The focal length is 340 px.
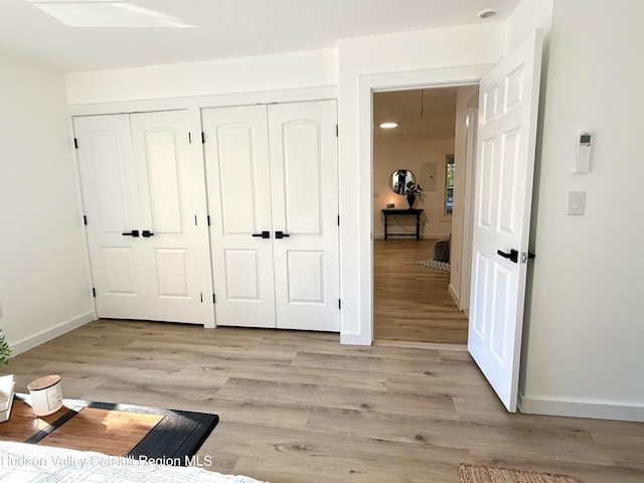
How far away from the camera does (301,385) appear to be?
2.29m

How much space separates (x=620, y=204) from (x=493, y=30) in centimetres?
147

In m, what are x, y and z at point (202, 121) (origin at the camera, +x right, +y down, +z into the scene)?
(-1.07, -1.08, 3.03)

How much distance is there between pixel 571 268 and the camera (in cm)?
182

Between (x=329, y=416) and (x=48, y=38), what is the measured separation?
3208 mm

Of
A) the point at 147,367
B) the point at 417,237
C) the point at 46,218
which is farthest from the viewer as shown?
the point at 417,237

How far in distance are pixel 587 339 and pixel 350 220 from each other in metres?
1.67

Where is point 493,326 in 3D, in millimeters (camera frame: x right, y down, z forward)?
(1106, 548, 2172)

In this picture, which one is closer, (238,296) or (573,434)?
(573,434)

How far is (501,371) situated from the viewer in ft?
6.63

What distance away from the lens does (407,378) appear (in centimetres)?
234

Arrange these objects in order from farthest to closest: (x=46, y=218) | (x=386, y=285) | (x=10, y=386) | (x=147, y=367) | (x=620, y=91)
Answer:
(x=386, y=285) > (x=46, y=218) > (x=147, y=367) > (x=620, y=91) > (x=10, y=386)

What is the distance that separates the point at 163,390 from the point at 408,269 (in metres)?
4.26

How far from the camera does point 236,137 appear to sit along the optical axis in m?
3.00

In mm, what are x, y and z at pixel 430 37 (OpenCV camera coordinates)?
(782, -1473, 2436)

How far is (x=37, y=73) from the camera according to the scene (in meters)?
2.98

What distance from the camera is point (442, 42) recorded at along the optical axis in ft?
7.97

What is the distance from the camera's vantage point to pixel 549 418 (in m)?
1.91

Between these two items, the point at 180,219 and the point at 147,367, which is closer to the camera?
the point at 147,367

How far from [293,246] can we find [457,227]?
2093mm

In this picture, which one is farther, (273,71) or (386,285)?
(386,285)

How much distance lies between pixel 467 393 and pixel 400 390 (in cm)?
41

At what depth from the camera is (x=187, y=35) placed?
7.97ft
